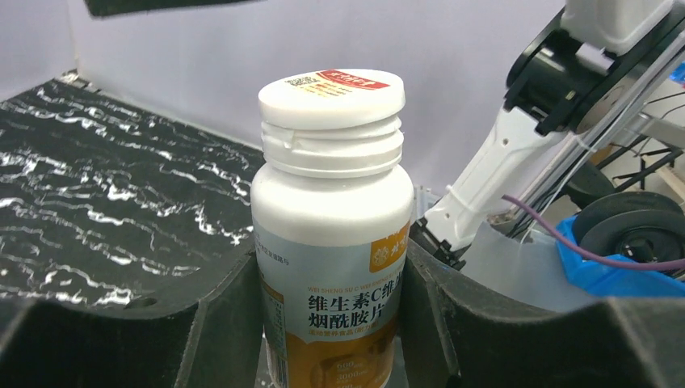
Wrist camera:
The spot at (594, 88) or the spot at (123, 94), farther from camera? Answer: the spot at (123, 94)
The spot at (646, 309) or the spot at (398, 186), farther from camera? Answer: the spot at (398, 186)
The spot at (603, 238) or the spot at (104, 302), farther from camera? Answer: the spot at (603, 238)
What distance separates the spot at (603, 238) from the spot at (398, 186)? Answer: 80.6 centimetres
Tell me how far into the scene the spot at (451, 167) sits, measured from the camera. Answer: 77.4 centimetres
